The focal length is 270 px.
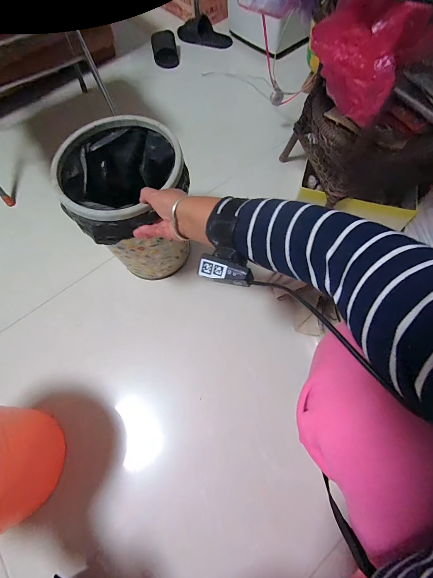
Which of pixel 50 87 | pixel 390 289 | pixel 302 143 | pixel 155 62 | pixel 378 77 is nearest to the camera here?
pixel 390 289

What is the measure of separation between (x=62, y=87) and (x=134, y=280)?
89.6 centimetres

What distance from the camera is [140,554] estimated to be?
51.1 centimetres

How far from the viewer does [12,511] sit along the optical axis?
1.402 feet

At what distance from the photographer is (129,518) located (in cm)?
54.2

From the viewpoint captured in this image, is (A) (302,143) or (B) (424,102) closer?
(B) (424,102)

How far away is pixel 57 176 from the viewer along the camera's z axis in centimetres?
48.2

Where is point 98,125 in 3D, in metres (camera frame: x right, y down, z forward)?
(-0.225, -0.311, 0.514)

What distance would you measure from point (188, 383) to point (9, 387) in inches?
17.61

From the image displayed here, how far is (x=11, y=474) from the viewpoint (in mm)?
425

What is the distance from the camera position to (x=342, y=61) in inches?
14.32

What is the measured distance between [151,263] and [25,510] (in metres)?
0.504

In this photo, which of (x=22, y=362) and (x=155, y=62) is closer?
(x=22, y=362)

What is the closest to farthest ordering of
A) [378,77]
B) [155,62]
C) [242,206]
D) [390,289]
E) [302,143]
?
[390,289], [242,206], [378,77], [302,143], [155,62]

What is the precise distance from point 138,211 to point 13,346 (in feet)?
1.709

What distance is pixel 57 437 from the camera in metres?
0.563

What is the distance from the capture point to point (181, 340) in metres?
0.826

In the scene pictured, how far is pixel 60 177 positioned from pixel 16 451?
47.4cm

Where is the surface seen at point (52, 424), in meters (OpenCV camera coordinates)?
(-0.346, 0.285, 0.569)

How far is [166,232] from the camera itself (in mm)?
447

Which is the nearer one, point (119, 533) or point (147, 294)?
point (119, 533)

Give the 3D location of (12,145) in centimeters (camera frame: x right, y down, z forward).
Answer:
(-81.2, -57.1, 107.4)

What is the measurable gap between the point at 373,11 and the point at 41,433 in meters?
0.841
